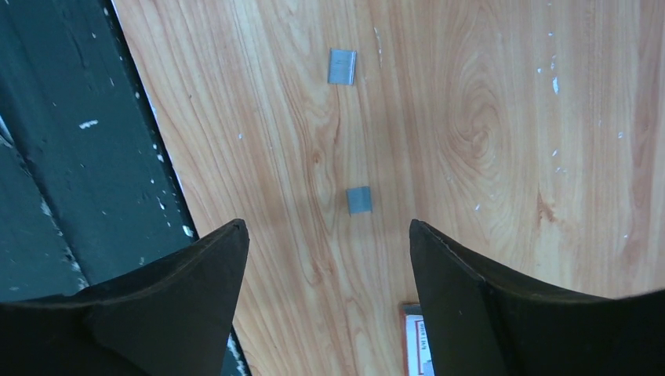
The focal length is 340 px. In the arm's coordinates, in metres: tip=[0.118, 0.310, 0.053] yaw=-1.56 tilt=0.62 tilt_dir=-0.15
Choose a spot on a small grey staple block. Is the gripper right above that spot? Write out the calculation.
Small grey staple block: pixel (343, 58)
Spot straight below the gripper: (311, 199)
Gap right in the image ≈ 0.017 m
Gap up in the image ≈ 0.074 m
Image right, in the arm's axes = (cos(yaw), sin(yaw)) = (cos(-1.56), sin(-1.56)) = (0.011, -1.000)
Image up, in the arm's axes = (-sin(yaw), cos(yaw)) = (1.000, 0.011)
Move = gap right × image right + gap up × image up = 0.017 × (0.011, -1.000) + 0.074 × (1.000, 0.011) = (0.074, -0.016) m
Target = tip + move = (0.118, 0.310) + (0.074, -0.016) = (0.192, 0.294) m
Length of the move = √(0.074² + (-0.016)²) = 0.076 m
Lined up (within 0.02 m)? 0.076 ≥ 0.02, so no
